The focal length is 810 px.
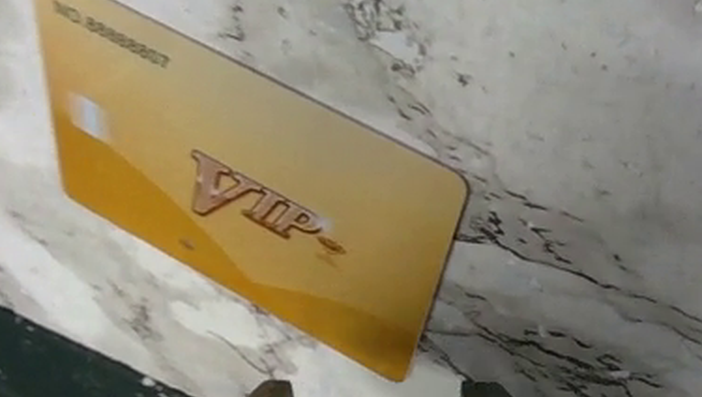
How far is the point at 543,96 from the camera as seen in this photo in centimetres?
10.8

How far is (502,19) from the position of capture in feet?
0.347

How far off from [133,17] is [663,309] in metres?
0.097

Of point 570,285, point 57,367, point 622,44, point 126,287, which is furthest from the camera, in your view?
point 57,367

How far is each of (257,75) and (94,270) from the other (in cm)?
8.7

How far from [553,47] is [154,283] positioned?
0.115 m

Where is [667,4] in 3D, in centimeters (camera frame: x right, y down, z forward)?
(3.6, -2.2, 9.3)

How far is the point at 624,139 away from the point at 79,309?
0.511 ft

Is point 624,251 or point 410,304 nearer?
point 624,251

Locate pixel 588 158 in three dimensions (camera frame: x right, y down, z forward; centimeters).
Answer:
(3.2, -0.5, 10.9)

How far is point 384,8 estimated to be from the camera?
0.114 meters

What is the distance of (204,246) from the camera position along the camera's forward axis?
0.168m

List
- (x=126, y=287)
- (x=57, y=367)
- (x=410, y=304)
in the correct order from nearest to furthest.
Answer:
(x=410, y=304), (x=126, y=287), (x=57, y=367)

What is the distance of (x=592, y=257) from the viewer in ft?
0.387

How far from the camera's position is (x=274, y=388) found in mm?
136

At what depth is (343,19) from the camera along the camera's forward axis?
4.69 inches

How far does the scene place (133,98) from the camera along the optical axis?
0.153m

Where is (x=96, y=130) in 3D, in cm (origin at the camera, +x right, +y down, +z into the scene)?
(-4.9, -1.3, 16.5)

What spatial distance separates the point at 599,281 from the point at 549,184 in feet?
0.058

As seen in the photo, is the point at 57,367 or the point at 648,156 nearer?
the point at 648,156

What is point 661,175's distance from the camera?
10.5cm

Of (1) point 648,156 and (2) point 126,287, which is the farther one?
(2) point 126,287

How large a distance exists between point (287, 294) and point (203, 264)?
0.068 ft
